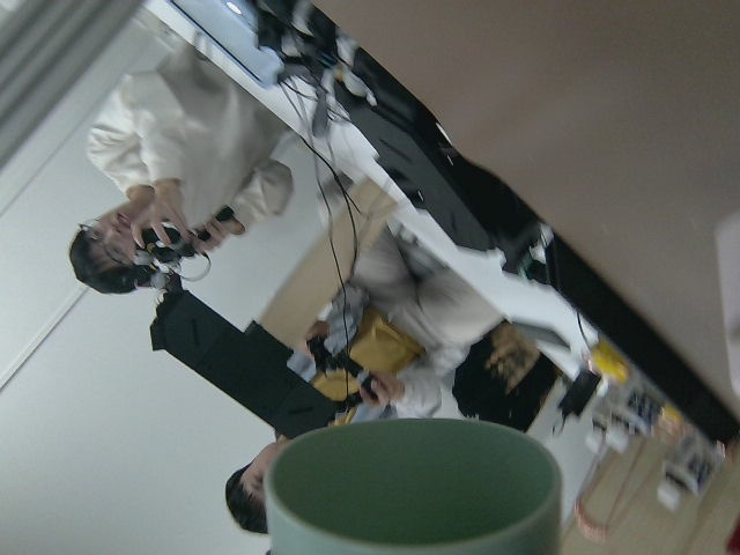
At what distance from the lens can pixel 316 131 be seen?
3.271 ft

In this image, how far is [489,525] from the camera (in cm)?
14.7

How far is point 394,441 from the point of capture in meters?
0.162

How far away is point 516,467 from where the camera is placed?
146mm

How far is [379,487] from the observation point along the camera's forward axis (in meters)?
0.158

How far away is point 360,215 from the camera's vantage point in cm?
102.1

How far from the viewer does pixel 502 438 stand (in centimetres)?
15.2

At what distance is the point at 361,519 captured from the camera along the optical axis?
154mm

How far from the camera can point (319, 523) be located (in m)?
0.144
